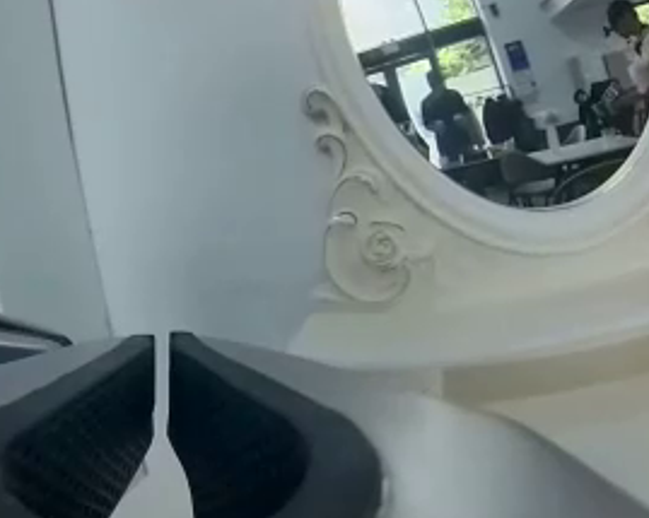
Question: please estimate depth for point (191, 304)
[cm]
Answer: 68.6 centimetres

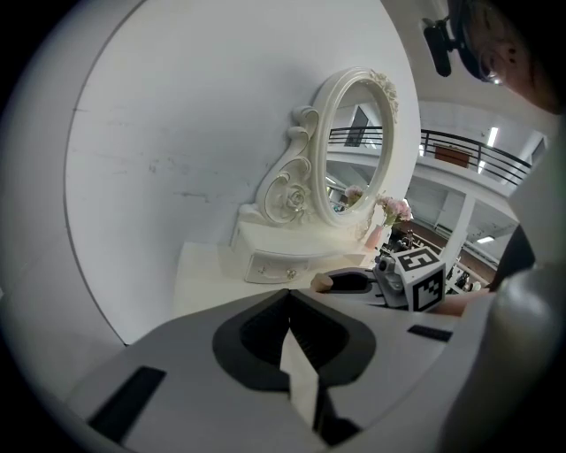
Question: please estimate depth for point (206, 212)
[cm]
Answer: 30.0 centimetres

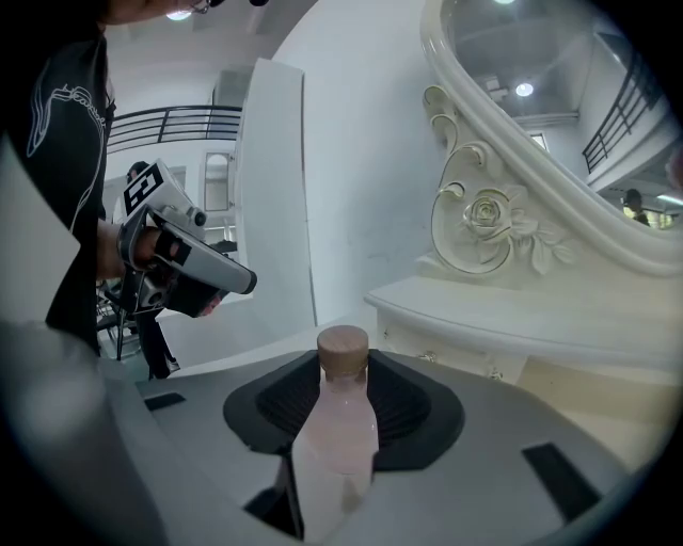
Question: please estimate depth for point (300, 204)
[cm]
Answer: 62.6 centimetres

